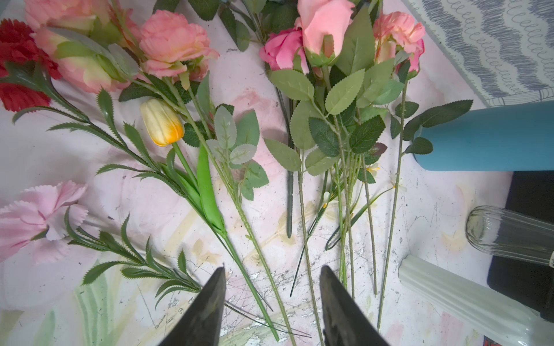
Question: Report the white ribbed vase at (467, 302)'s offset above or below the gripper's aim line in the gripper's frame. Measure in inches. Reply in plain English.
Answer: For the arm to point straight at the white ribbed vase at (467, 302), its up/down shift in the gripper's frame is 7.9 in down.

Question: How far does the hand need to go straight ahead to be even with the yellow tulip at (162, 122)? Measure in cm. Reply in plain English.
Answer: The forward offset of the yellow tulip at (162, 122) from the gripper's fingertips along the gripper's axis is 12.2 cm.

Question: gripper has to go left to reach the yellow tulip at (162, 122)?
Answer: Yes.

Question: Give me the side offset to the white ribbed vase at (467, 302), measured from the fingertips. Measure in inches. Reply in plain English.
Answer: The lateral offset of the white ribbed vase at (467, 302) from the gripper fingertips is 11.1 in right.

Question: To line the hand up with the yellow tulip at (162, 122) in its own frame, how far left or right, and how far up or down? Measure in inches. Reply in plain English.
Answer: In the gripper's frame, pointing the fingers straight at the yellow tulip at (162, 122) calls for a shift of 4.2 in left and 1.6 in up.

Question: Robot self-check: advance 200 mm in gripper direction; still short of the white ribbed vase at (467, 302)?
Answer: No.

